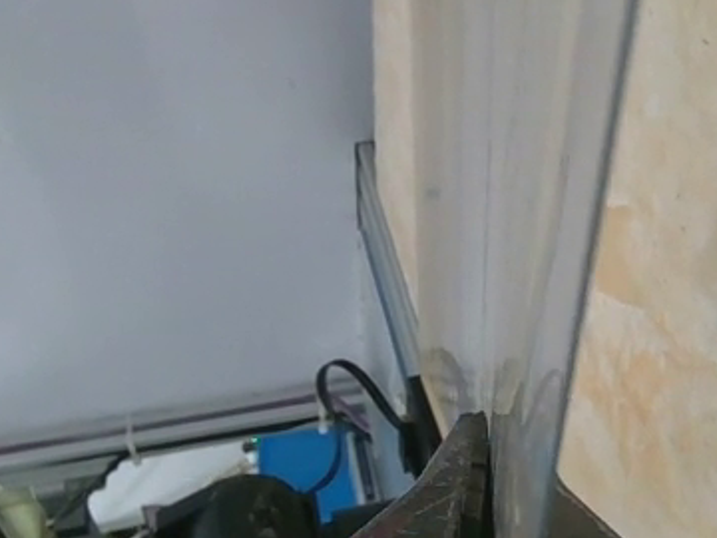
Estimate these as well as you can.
[request] What's the distance to the spot at pixel 279,463 from the camera position?
[reply] Approximately 34.3 in.
[request] The spot at pixel 666,166 — depth?
[reply] Approximately 6.9 in.
[request] Of the spot at pixel 70,521 and the spot at pixel 680,108, which lies nearer to the camera?
[reply] The spot at pixel 680,108.
[request] camera to the spot at pixel 168,192 distance pls
[reply] Approximately 26.1 in.
[request] Which one is more in the foreground, the spot at pixel 387,252 or the spot at pixel 38,393?
[reply] The spot at pixel 387,252.
[request] Can you measure the spot at pixel 279,463 to the spot at pixel 38,393?
[reply] Approximately 9.0 in.
